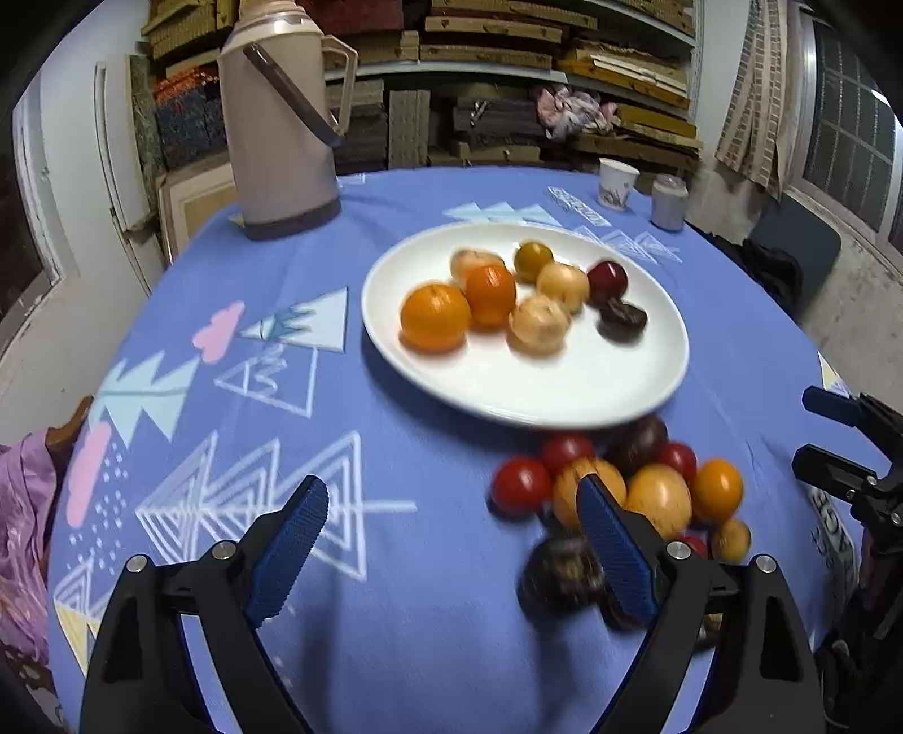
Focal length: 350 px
### Which side of the photo, bottom or top, should a crop start from so that the orange near (434, 309) disappears before the beige thermos jug?
bottom

### Suppose the camera faces due south. Is the beige thermos jug on the east or west side of the orange near (434, 309)?
east

### If the gripper were lined up over the dark purple round fruit near (622, 322) but meant to reach the beige thermos jug, which way should it shift in the image, right or left?
left

### If this photo were flipped vertically, which side of the orange near (434, 309) would the dark purple round fruit near (622, 322) appear on, right or left?
right

### If the items were numbered upward starting from the bottom of the picture, which of the beige thermos jug or the orange near (434, 309) gets the smaller number?
the orange

